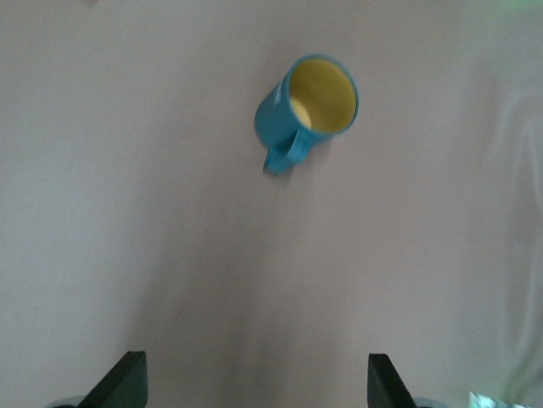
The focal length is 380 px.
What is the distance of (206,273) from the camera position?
1.294 ft

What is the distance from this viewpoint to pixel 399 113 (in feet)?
1.74

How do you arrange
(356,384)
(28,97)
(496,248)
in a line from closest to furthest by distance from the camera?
(28,97) → (356,384) → (496,248)

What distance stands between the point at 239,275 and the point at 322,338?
0.417ft

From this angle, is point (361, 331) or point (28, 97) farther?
point (361, 331)

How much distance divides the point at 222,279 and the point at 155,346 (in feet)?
0.30

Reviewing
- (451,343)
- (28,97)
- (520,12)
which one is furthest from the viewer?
(520,12)

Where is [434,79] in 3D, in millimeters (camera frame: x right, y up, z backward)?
(248, 189, -567)

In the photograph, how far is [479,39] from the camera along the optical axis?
2.038 ft

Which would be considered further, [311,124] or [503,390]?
[503,390]

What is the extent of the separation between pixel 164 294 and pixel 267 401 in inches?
6.41

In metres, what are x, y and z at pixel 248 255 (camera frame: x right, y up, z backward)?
(-0.025, -0.056, -0.416)

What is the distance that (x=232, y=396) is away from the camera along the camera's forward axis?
38.7cm

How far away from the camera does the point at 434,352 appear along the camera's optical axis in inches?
19.61

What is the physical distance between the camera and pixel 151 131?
393 mm

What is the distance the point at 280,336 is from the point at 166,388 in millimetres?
129

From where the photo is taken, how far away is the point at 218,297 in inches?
15.59

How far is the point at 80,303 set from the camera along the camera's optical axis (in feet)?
1.14

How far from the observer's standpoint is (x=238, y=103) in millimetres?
436

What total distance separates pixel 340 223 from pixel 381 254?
7.2cm

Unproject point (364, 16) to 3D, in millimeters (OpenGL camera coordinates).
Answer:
(129, 262, -528)

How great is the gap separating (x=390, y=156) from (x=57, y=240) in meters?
0.41

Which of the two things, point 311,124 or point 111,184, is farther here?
point 311,124
